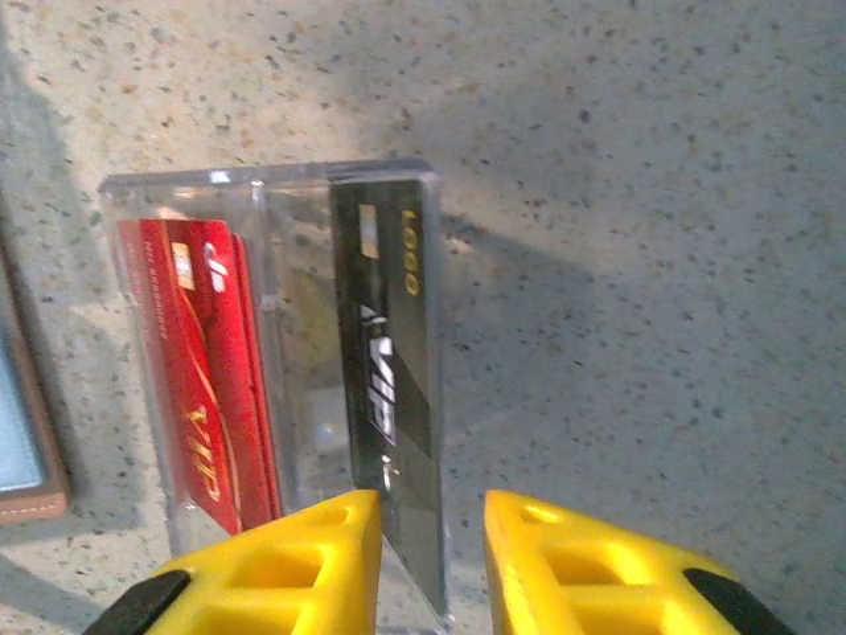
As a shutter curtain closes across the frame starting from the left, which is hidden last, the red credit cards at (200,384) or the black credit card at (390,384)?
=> The black credit card.
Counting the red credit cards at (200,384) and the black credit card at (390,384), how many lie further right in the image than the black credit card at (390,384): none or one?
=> None.
